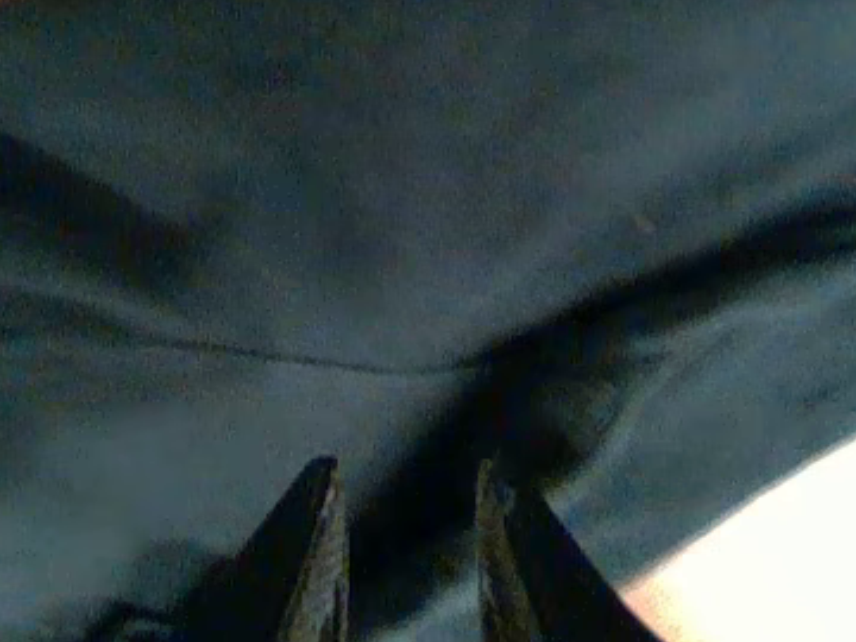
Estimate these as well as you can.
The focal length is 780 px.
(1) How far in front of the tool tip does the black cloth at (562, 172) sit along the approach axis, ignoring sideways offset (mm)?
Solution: About 71 mm
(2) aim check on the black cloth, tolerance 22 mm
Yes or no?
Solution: No
